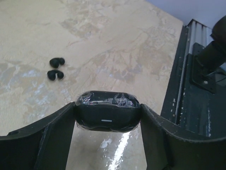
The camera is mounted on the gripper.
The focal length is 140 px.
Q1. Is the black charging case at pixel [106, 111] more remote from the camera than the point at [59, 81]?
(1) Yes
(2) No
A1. 2

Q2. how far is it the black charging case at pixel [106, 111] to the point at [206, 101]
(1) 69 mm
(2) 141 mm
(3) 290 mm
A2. 3

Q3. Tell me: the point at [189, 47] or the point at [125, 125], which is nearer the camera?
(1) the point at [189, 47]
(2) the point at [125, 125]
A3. 2

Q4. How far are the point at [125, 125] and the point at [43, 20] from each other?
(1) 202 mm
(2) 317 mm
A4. 2

